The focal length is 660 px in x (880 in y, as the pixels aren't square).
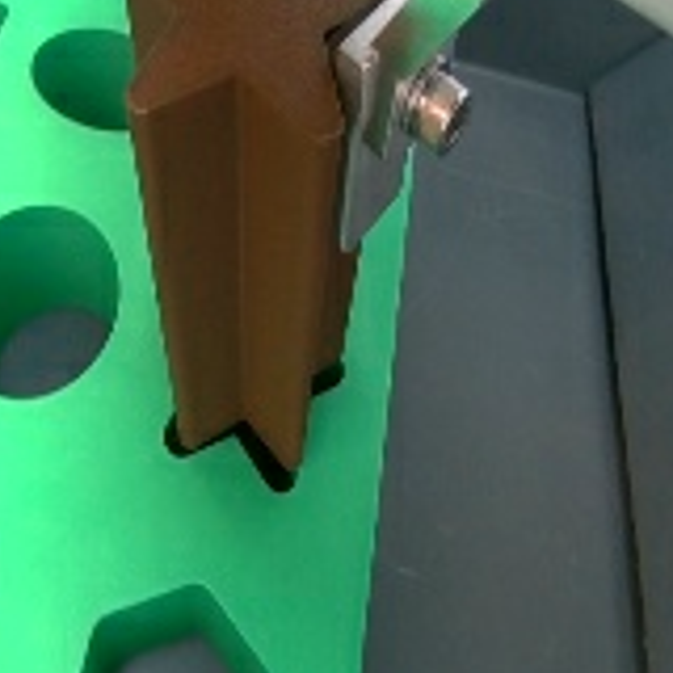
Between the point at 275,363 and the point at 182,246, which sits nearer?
the point at 182,246

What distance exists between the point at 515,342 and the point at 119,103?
18.2 cm

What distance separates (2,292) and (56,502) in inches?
3.04

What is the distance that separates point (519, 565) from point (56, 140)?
0.653ft

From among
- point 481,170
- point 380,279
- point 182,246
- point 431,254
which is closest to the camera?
point 182,246

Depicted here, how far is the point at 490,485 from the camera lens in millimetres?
257

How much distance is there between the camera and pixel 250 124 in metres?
0.112

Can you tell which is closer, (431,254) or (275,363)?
(275,363)

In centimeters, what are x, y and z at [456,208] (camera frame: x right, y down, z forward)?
(5.4, -4.4, 30.4)

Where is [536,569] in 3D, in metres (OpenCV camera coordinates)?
(0.070, 0.062, 0.249)

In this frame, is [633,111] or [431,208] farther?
[633,111]

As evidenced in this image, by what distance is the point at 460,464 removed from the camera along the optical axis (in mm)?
258

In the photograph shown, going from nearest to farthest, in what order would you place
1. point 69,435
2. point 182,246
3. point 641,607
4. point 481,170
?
point 182,246 < point 69,435 < point 641,607 < point 481,170

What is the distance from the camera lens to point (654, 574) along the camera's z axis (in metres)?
0.247

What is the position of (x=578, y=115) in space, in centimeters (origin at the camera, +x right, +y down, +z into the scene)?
(12.2, -8.5, 34.2)

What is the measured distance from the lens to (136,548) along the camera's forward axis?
0.571ft

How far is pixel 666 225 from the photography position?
0.290 m

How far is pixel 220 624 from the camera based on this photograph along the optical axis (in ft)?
0.603

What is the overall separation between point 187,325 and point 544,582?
0.540ft

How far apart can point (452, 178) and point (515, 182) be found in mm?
31

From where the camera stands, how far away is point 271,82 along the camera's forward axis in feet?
0.351

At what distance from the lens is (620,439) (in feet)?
0.904

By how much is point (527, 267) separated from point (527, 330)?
25mm
